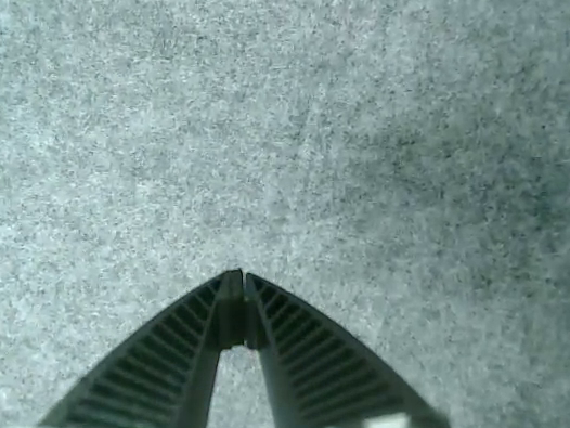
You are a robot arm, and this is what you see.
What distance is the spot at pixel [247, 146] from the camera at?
205 mm
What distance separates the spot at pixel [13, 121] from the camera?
214 mm
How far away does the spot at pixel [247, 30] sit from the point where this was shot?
201 mm
